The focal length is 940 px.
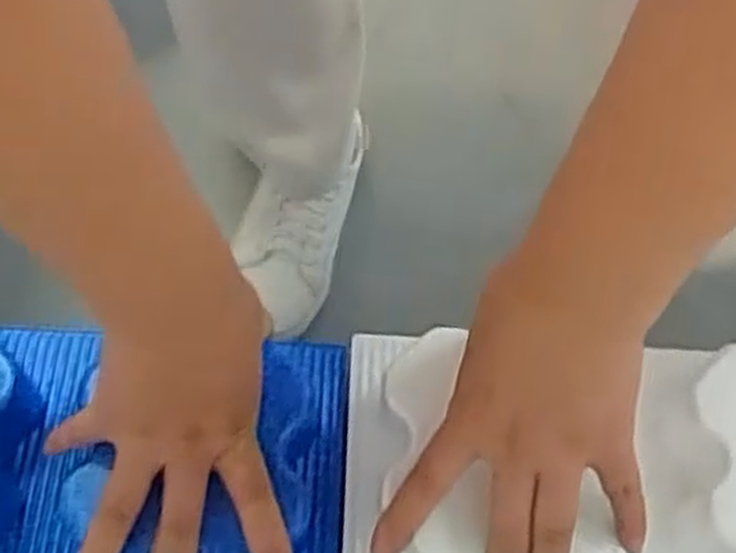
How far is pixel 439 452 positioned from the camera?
1.395 ft

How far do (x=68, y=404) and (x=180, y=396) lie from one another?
12.6 centimetres

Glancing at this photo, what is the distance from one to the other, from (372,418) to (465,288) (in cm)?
54.5

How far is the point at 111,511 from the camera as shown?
1.428ft

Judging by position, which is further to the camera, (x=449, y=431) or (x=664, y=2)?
(x=449, y=431)

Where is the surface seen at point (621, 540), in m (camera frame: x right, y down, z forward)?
(0.115, 0.119, 0.447)

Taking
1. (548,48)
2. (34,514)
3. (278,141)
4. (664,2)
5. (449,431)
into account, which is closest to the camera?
(664,2)

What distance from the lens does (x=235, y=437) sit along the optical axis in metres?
0.451

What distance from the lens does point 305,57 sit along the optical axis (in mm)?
756

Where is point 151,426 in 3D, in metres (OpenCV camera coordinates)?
(-0.098, 0.067, 0.429)

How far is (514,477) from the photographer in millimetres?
419

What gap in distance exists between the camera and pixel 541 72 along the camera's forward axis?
104.4 cm

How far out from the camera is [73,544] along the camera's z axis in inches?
19.16

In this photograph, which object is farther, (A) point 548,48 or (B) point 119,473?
(A) point 548,48

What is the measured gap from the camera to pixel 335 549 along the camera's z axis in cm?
49.6

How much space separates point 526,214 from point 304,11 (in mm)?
429

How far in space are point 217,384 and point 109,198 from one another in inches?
5.66

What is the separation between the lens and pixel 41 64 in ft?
0.879

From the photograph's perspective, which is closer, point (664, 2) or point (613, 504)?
point (664, 2)

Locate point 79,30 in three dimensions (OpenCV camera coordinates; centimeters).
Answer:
(-8.9, -7.5, 28.1)

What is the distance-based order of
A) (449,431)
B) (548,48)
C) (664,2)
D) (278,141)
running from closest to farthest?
(664,2) → (449,431) → (278,141) → (548,48)

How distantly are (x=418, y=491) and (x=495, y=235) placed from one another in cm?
64.8

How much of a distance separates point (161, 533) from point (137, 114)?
208 mm
